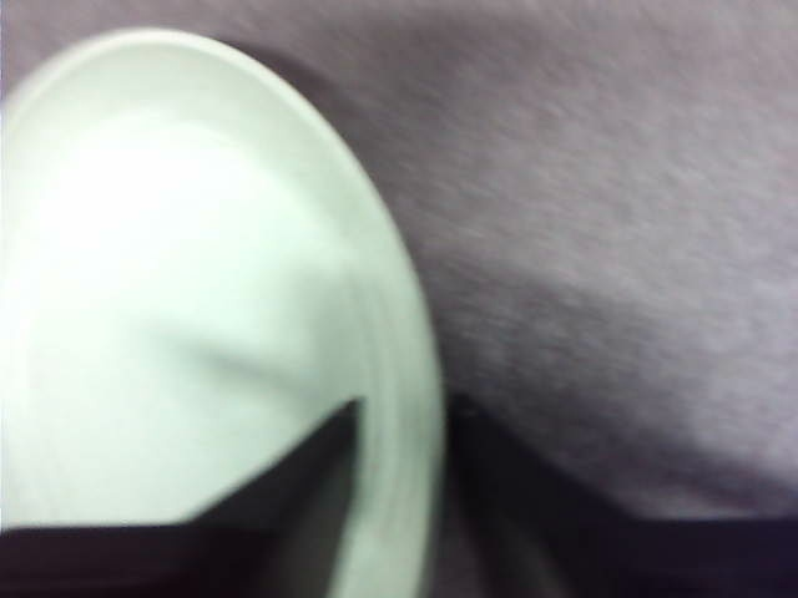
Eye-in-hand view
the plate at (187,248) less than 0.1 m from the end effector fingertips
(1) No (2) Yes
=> 2
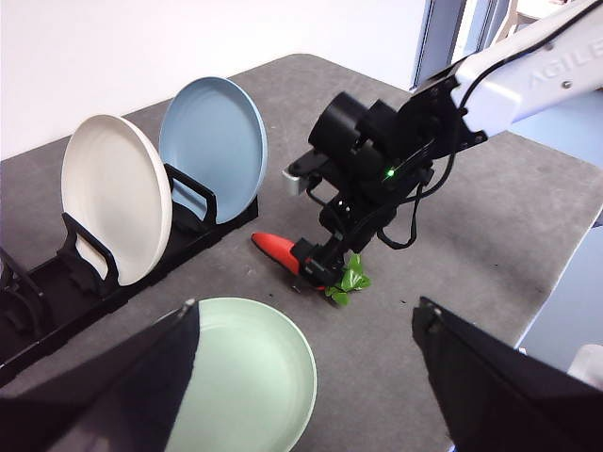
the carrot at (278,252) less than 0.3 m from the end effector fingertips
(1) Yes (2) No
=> 2
